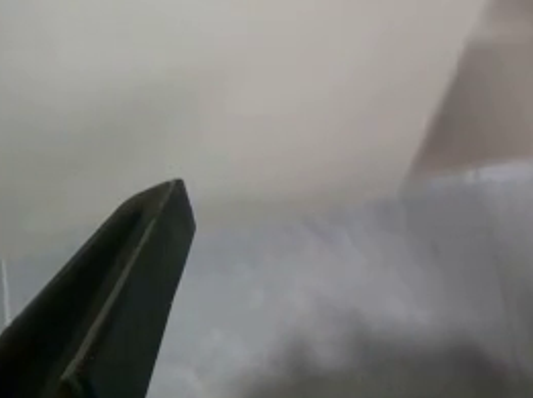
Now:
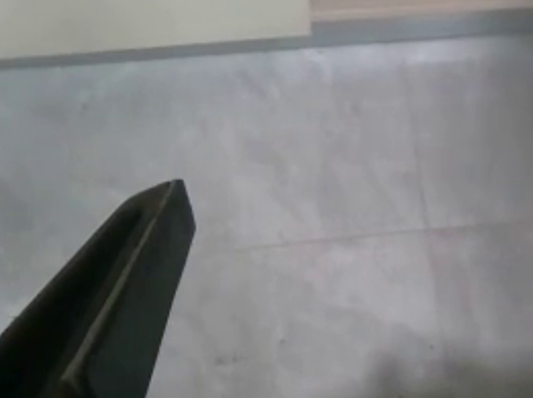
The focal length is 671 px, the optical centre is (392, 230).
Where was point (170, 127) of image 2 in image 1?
[233, 294]
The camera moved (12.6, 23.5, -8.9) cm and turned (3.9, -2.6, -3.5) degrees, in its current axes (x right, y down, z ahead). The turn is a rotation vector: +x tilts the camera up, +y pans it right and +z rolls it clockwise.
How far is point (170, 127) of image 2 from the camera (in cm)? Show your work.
Same point in image 1: (233, 294)
Lens distortion: small
Corrected for the turn = (233, 294) rotated by (-3.9, 2.6, 3.5) degrees = (259, 331)
Shift in y = 331 - 127 = 204 px
Pixels from centre = 331 - 230 = 101 px
Depth = (focal length × move down - pixels from centre × move ahead) / shift = (671 × 23.5 - 101 × (-8.9)) / 204 = (15768.5 - (-898.9)) / 204 = 16667.4 / 204 = 81.7 cm
